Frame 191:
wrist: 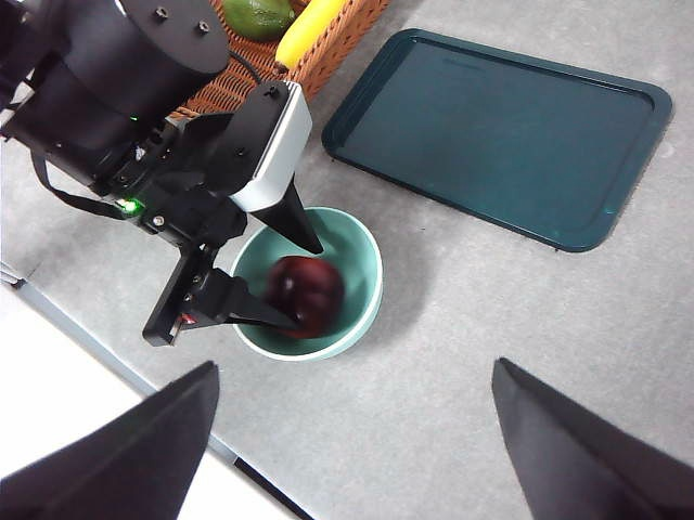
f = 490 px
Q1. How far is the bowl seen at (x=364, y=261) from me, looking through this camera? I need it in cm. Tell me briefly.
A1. The bowl seen at (x=364, y=261) sits 36.7 centimetres from the camera.

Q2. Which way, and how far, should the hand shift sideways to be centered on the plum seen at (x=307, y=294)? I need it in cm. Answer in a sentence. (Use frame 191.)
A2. The left-right offset of the plum seen at (x=307, y=294) with respect to the end effector is 3.4 centimetres left.

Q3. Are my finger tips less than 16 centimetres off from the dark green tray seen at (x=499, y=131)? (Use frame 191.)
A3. No

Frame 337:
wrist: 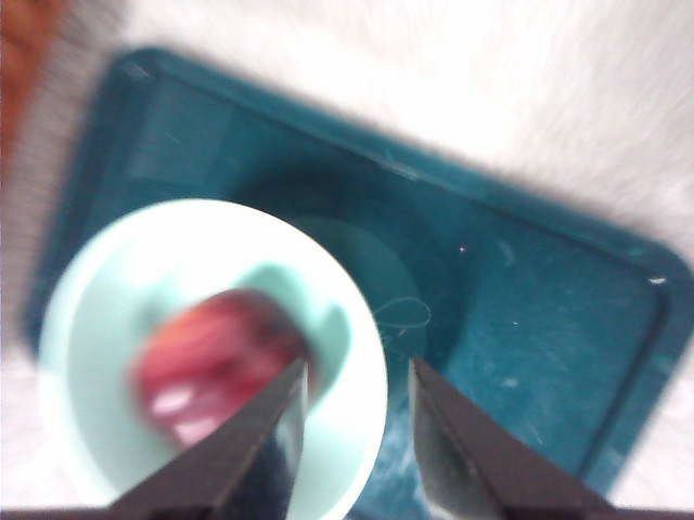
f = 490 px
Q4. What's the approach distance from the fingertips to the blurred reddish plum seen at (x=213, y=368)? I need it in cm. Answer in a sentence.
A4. In the gripper's forward direction, the gap from the tips to the blurred reddish plum seen at (x=213, y=368) measures 3.8 centimetres.

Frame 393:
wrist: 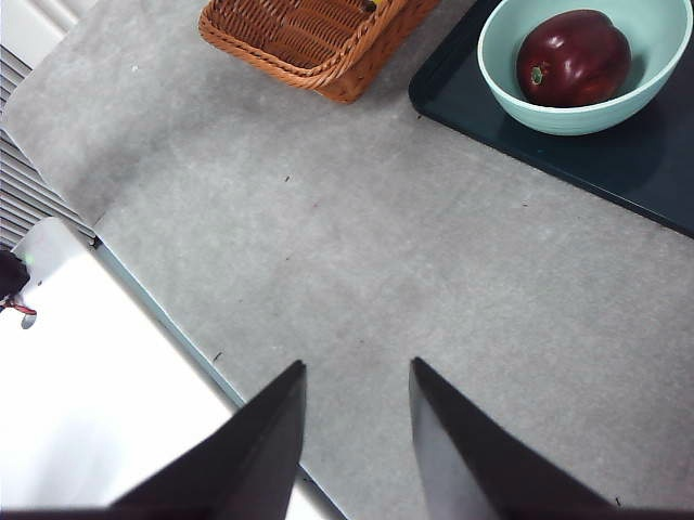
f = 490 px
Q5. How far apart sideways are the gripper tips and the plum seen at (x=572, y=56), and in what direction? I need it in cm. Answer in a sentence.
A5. Measured sideways from the fingers, the position of the plum seen at (x=572, y=56) is 13.1 centimetres right.

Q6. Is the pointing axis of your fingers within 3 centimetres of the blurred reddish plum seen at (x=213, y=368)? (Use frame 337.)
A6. No

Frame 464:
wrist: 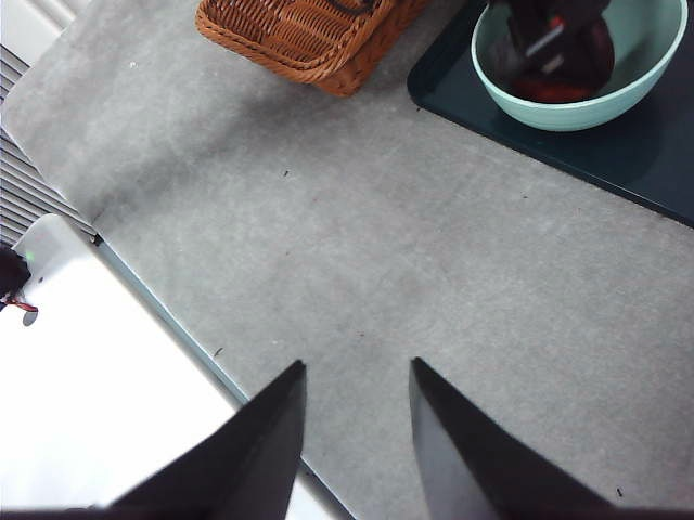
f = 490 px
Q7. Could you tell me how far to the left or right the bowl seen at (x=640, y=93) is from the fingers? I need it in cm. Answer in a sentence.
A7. With respect to the gripper tips, the lateral displacement of the bowl seen at (x=640, y=93) is 16.0 centimetres right.

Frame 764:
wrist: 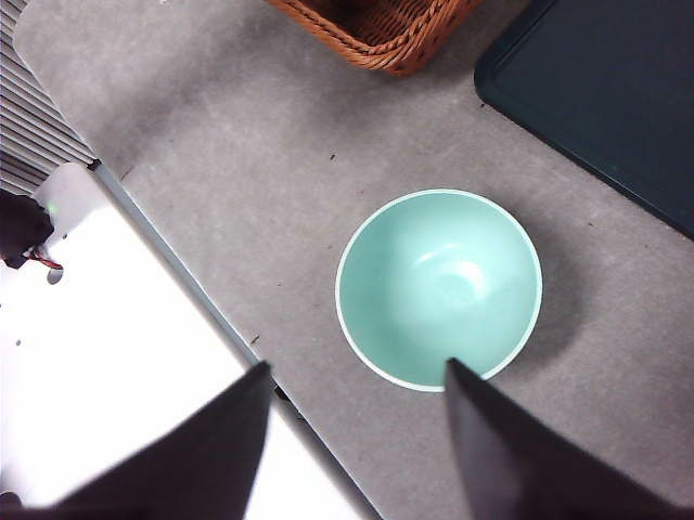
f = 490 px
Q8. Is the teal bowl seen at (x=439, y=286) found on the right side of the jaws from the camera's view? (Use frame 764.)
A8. Yes

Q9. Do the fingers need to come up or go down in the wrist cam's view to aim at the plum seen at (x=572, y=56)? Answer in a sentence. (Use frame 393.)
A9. Judging by the wrist camera, the tool tip reaches alignment with the plum seen at (x=572, y=56) by moving up.

